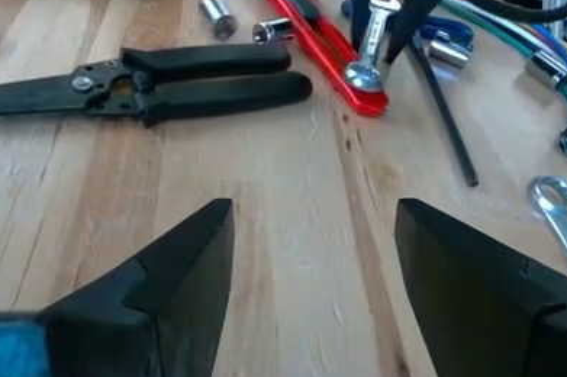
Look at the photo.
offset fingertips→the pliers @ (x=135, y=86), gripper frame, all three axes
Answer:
left by 77 mm, up by 3 mm and forward by 118 mm
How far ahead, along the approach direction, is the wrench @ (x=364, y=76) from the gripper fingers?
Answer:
160 mm
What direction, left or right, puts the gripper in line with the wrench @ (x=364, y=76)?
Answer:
right
